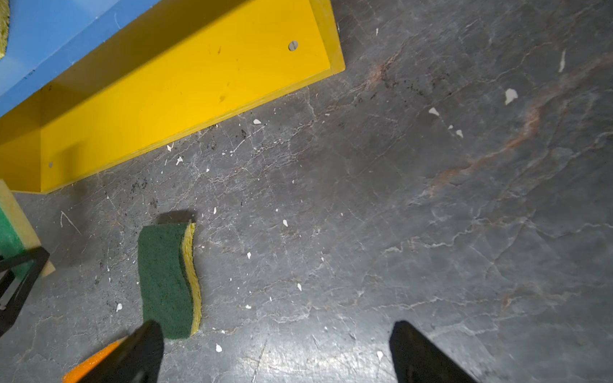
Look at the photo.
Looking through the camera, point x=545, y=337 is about 7.0 inches away.
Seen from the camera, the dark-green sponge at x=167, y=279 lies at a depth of 9.5 inches.
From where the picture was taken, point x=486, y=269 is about 7.5 inches away.
